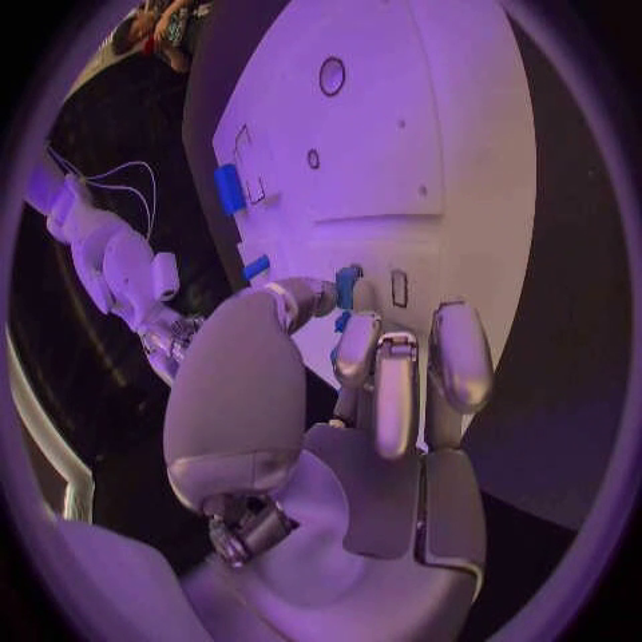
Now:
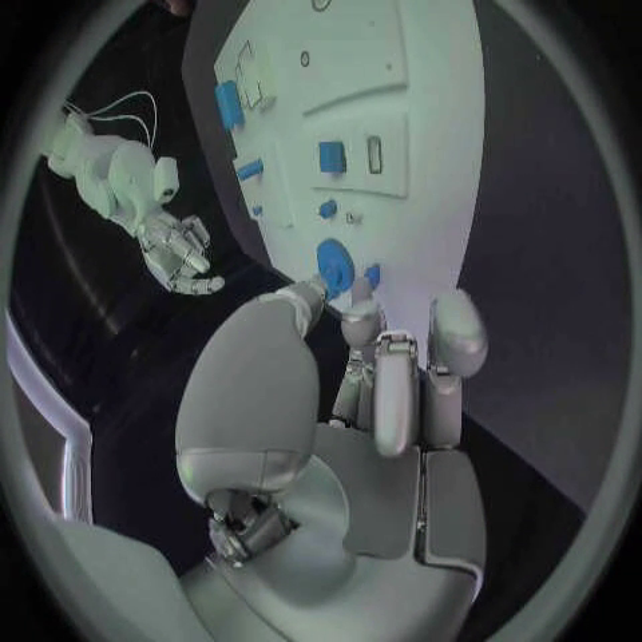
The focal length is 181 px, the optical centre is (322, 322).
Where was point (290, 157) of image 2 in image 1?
[301, 263]
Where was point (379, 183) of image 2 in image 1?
[403, 317]
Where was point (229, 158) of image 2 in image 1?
[234, 240]
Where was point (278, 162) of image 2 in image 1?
[287, 264]
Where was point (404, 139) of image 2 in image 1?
[435, 278]
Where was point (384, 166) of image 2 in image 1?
[409, 301]
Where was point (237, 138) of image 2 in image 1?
[241, 223]
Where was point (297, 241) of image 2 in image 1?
[309, 339]
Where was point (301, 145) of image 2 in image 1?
[313, 255]
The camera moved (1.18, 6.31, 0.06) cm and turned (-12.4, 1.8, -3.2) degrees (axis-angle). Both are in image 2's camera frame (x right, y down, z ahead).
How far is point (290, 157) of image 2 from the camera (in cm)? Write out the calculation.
Same point in image 1: (301, 263)
Lens distortion: too large to triangulate
Depth ≈ 18.1 cm
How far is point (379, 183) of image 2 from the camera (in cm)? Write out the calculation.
Same point in image 1: (403, 317)
Lens distortion: too large to triangulate
Depth ≈ 12.8 cm
